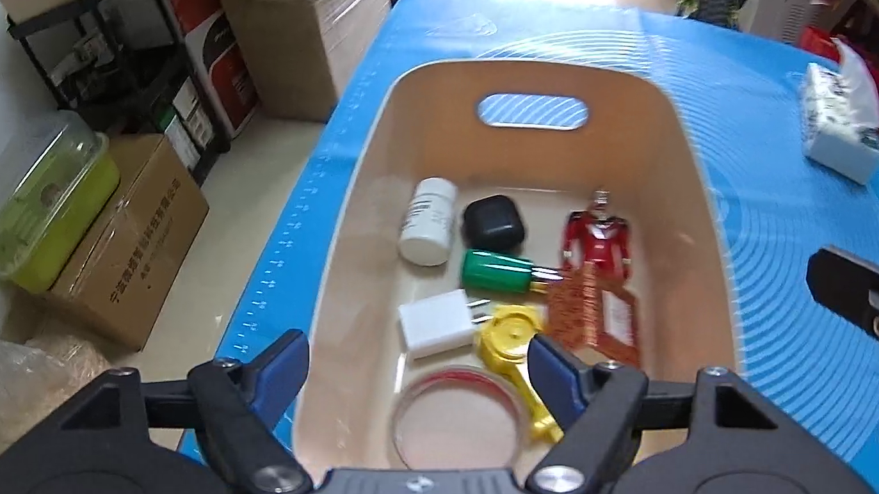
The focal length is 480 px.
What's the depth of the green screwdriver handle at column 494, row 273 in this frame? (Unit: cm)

32.9 cm

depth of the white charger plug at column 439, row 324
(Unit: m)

0.314 m

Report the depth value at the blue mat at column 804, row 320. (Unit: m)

0.299 m

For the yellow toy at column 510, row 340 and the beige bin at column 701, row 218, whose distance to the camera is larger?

the yellow toy

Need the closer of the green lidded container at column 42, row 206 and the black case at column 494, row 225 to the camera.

the black case

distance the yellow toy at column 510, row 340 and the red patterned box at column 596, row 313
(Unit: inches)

2.5 in

